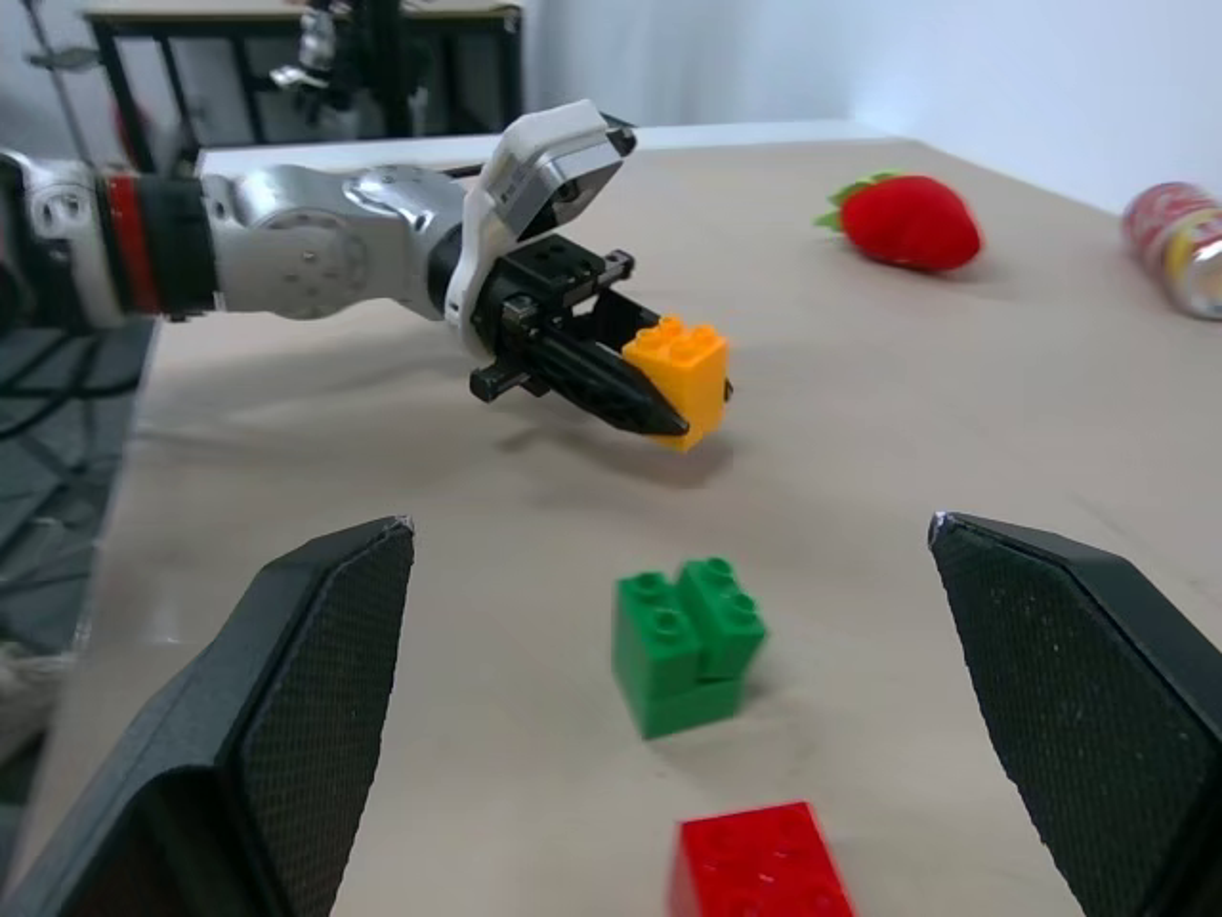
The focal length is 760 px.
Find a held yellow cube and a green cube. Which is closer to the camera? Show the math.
Held yellow cube: at (684, 377), depth ≈ 28.5 cm
Green cube: at (688, 640), depth ≈ 20.1 cm
Compare the depths: 20.1 < 28.5
Closer: green cube
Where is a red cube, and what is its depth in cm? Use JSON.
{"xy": [762, 872], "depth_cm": 15.1}
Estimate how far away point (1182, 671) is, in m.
0.062
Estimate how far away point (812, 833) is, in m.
0.158
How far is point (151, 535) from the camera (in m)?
0.288
